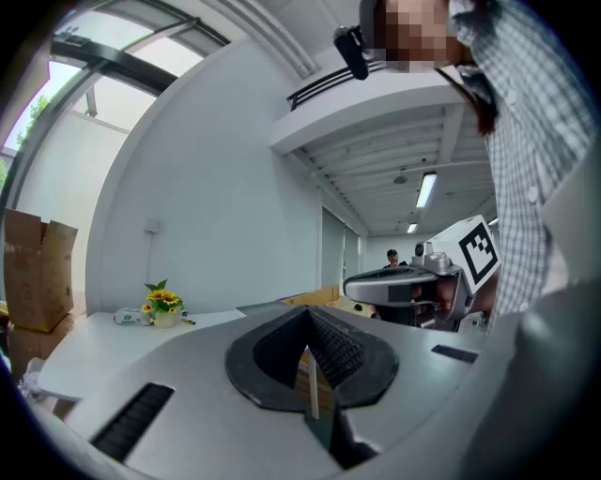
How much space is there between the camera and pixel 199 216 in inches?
33.01

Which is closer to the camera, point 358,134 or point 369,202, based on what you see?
point 358,134

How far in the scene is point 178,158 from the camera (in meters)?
0.696

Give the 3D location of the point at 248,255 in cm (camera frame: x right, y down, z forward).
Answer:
(-45.3, 13.0, 115.2)

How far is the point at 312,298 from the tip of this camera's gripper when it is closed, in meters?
1.852

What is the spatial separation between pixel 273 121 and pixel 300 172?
2.478 ft

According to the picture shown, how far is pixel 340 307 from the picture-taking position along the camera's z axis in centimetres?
200.8

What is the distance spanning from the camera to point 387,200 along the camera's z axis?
8.975 ft

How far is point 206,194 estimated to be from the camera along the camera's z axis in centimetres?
87.5

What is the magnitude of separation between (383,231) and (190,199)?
506.4 centimetres

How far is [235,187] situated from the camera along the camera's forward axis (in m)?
1.071

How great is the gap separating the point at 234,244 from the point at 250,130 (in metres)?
1.143

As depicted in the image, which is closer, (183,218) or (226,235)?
(183,218)

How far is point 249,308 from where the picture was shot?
2.847 ft

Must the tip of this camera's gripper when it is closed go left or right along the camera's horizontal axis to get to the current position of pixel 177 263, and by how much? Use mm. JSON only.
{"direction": "left", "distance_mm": 776}

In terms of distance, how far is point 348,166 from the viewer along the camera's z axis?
1.950 m

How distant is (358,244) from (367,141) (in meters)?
3.717

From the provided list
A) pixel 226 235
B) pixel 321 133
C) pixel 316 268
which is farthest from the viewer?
pixel 316 268

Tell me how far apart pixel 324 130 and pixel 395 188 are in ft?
6.319

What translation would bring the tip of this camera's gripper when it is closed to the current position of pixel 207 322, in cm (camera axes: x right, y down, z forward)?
(-50.0, 37.8, 48.4)

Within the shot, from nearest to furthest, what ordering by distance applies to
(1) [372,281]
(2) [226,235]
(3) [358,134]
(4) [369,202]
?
1. (1) [372,281]
2. (2) [226,235]
3. (3) [358,134]
4. (4) [369,202]

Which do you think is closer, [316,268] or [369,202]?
[316,268]

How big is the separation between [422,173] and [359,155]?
1156mm

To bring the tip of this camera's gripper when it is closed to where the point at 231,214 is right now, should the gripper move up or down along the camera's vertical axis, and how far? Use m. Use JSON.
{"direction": "up", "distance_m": 0.258}

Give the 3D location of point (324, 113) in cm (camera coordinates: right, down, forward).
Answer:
(19.9, -112.8, 101.0)

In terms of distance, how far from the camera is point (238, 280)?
3.480 ft

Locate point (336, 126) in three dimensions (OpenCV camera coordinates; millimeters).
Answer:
(320, -1061, 1088)
